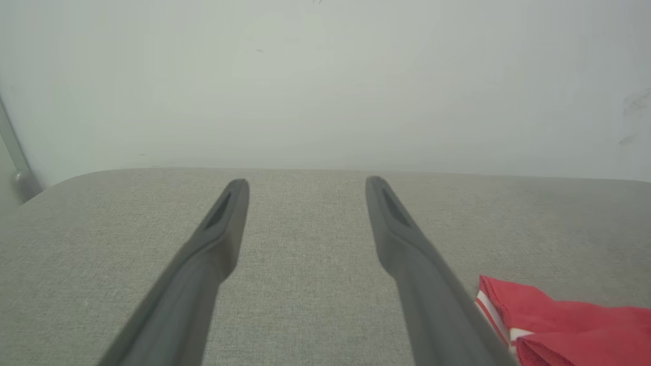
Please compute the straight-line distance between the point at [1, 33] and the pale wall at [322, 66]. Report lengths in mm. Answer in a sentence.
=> My estimate is 631 millimeters.
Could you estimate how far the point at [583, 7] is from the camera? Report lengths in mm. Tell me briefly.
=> Maybe 533 millimeters.
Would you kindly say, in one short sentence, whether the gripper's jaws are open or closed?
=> The gripper's jaws are open.
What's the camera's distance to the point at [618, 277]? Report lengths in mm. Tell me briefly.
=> Maybe 291 millimeters.
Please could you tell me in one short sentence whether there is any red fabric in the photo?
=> Yes, there is some red fabric in the photo.
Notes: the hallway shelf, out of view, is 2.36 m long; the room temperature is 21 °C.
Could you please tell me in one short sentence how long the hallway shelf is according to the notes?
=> The hallway shelf is 2.36 m long.
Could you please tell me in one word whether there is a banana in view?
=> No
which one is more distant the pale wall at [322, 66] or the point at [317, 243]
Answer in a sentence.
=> The pale wall at [322, 66] sits farther back.
